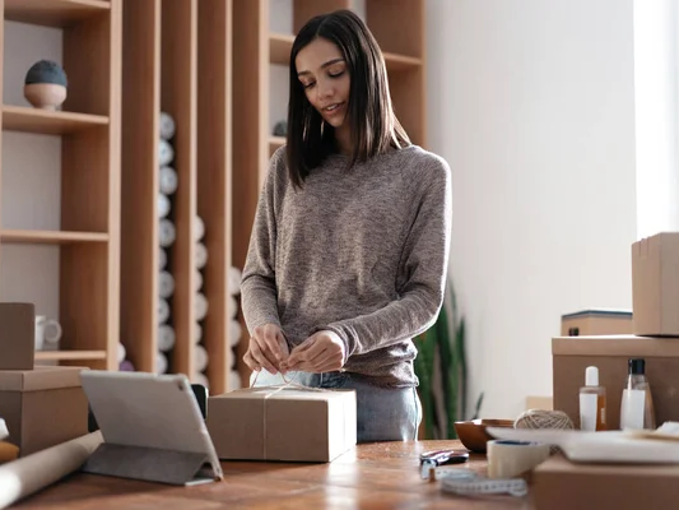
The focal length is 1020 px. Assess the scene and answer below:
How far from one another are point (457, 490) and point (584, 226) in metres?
2.54

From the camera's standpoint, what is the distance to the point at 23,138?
11.8 feet

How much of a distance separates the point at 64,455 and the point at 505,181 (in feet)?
9.35

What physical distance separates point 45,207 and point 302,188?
1857 millimetres

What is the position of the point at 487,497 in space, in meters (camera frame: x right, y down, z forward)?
(0.18, 0.29, 1.22)

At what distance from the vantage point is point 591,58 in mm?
3655

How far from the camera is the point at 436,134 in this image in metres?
4.31

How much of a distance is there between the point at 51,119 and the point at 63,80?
0.14 m

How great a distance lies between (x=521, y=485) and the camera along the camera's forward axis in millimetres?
1247

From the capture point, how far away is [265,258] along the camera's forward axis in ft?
6.94

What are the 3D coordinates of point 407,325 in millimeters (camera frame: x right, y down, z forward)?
(121, 127, 1829)

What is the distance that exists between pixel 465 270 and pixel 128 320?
1350 millimetres

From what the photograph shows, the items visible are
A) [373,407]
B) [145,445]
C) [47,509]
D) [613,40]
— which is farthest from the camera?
[613,40]

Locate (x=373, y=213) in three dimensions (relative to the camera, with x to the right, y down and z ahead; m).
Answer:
(0.07, -0.08, 1.98)

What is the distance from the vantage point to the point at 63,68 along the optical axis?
12.2 ft

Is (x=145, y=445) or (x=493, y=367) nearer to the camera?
(x=145, y=445)

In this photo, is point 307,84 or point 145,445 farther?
point 307,84

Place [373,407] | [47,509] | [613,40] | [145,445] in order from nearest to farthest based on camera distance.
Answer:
1. [47,509]
2. [145,445]
3. [373,407]
4. [613,40]

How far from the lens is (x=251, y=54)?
12.6 ft

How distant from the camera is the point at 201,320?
149 inches

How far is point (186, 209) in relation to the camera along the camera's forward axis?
3.62m

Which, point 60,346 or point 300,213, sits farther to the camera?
point 60,346

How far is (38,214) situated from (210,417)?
2266 millimetres
